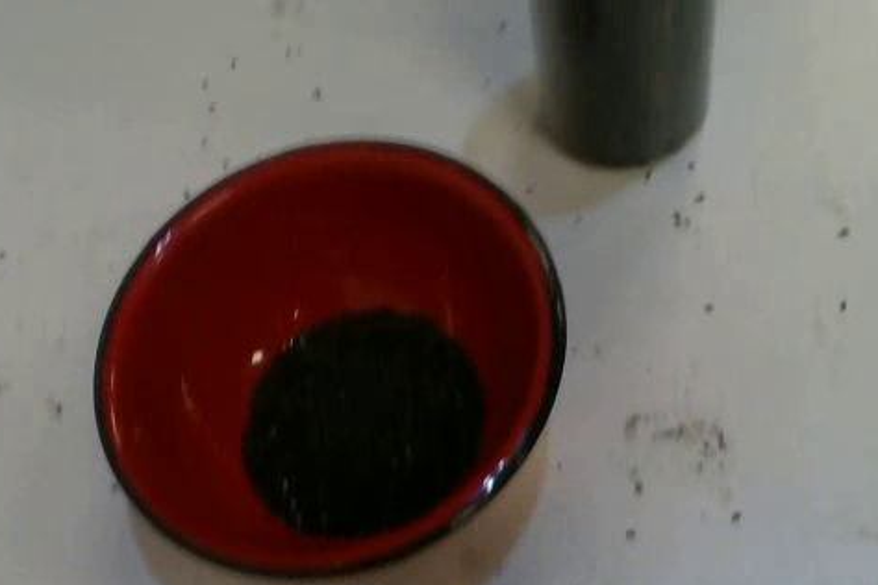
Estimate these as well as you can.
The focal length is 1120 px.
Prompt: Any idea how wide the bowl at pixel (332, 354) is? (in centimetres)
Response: 15.7 cm

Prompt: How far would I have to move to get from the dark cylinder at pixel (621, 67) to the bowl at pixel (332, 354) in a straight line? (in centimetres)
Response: 14.5 cm

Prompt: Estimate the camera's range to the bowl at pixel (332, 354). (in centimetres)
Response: 42.3 cm

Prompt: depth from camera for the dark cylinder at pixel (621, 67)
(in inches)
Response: 15.2 in

